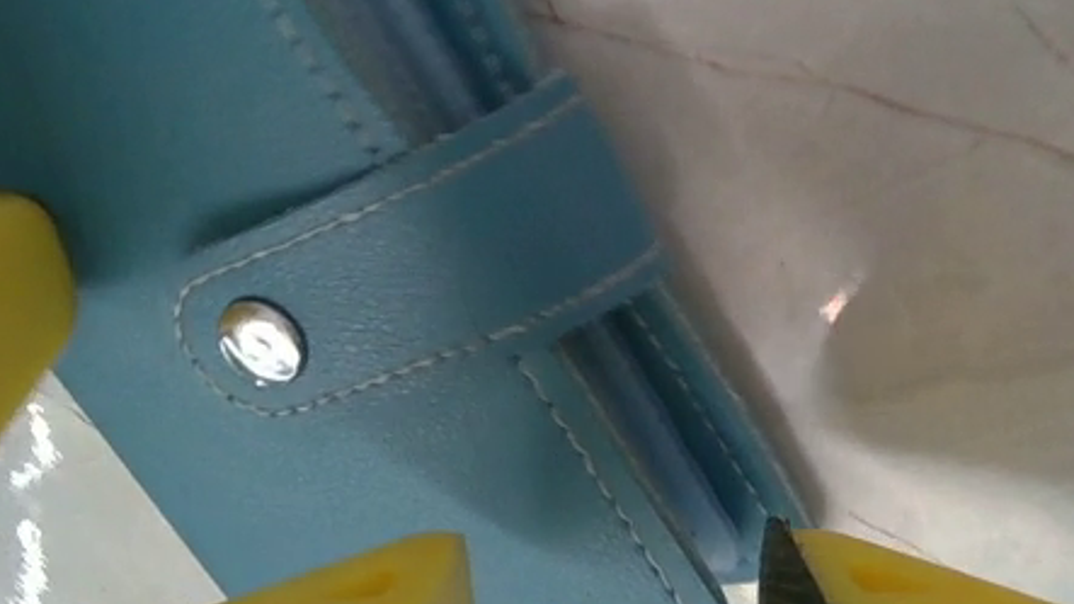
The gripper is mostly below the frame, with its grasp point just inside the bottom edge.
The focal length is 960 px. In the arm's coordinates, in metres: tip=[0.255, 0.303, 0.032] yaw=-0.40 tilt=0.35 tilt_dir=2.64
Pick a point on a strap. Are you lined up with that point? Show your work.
Strap: pixel (447, 268)
Going straight down, the gripper lands at: (633, 552)
Error right in the image ≈ -0.016 m
Error up in the image ≈ 0.031 m
Image right, in the arm's axes = (cos(yaw), sin(yaw)) = (cos(-0.40), sin(-0.40)) = (0.921, -0.389)
Image up, in the arm's axes = (-sin(yaw), cos(yaw)) = (0.389, 0.921)
Move = error right · image right + error up · image up = -0.016 · (0.921, -0.389) + 0.031 · (0.389, 0.921) = (-0.003, 0.035) m
Target = tip + move = (0.255, 0.303) + (-0.003, 0.035) = (0.252, 0.338) m
Distance to move = √((-0.003)² + 0.035²) = 0.035 m
Lined up (within 0.02 m)? 0.035 ≥ 0.02, so no
